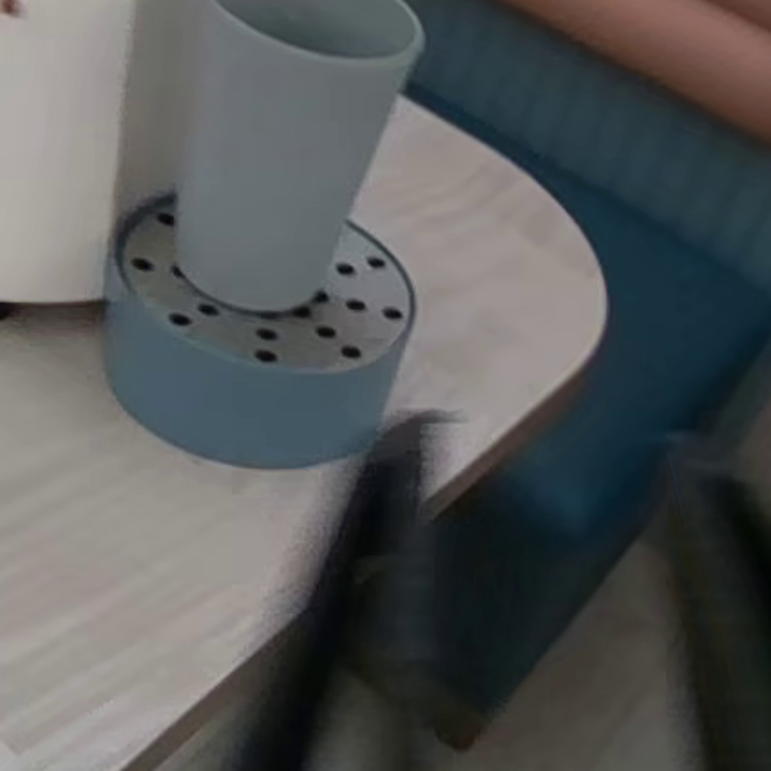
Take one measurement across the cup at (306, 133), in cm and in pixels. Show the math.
Real span ≈ 6.6 cm
Edges: (191, 120), (378, 142)
Span in the image = sqrt((378 - 191)^2 + (142 - 120)^2) = 188 px
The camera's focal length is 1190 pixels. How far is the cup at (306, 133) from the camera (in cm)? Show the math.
Depth = focal length * real span / span in the image = 1190 * 6.6 / 188 = 41.8 cm
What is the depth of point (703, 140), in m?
1.340
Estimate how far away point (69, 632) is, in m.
0.399
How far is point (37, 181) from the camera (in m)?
0.445
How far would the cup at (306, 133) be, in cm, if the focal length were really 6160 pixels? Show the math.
Depth = focal length * real span / span in the image = 6160 * 6.6 / 188 = 216.3 cm
